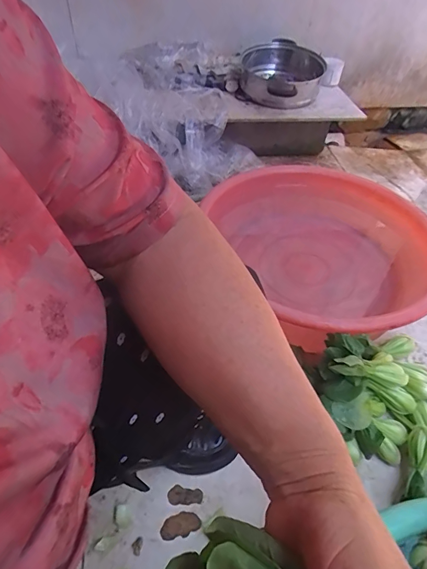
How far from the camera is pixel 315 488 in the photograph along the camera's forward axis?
0.719 ft

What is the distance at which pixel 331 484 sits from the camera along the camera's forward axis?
0.710 ft

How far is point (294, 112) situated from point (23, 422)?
127.0 centimetres

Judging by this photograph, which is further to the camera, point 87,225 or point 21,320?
point 87,225

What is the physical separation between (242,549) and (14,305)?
0.175 meters

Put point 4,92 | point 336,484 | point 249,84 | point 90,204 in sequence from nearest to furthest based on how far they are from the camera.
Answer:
point 4,92 < point 336,484 < point 90,204 < point 249,84

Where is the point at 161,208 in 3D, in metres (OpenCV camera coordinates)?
(-0.035, -0.051, 0.266)

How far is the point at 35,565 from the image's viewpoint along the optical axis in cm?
23.5

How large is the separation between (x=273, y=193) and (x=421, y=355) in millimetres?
553

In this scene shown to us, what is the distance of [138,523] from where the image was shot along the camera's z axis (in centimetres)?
60.9

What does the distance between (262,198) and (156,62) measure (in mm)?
624

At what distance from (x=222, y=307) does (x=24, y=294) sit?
115 mm

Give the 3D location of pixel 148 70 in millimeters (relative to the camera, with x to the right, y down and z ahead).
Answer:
(-213, -701, 1298)

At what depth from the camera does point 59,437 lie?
8.12 inches

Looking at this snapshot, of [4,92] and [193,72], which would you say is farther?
[193,72]

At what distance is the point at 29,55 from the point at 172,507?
635 mm

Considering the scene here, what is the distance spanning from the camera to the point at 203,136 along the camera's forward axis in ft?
3.886

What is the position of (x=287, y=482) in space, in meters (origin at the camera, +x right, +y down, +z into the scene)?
(0.043, 0.115, 0.230)

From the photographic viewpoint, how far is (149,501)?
632mm

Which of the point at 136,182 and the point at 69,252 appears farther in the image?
the point at 136,182

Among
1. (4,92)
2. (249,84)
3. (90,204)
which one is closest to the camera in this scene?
(4,92)

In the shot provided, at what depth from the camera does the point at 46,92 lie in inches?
8.28

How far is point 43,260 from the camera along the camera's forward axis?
0.716 ft
